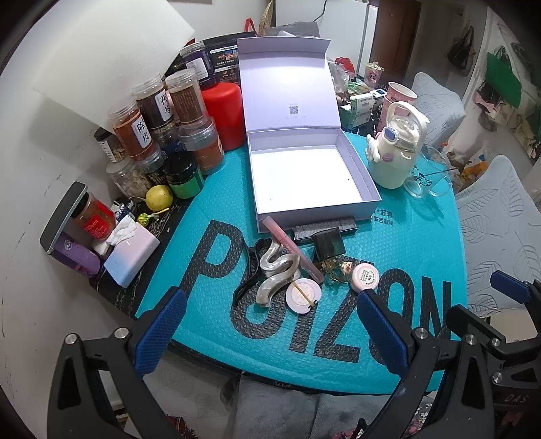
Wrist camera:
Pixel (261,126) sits 416 mm from the camera.
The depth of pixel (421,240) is 345 mm.
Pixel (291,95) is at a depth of 403 mm.
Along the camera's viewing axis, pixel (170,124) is 335 mm out.
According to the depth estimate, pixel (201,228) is 370 mm from the camera.
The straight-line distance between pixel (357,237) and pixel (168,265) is 344 mm.
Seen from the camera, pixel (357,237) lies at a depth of 354 mm.
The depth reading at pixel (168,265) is 335 mm.
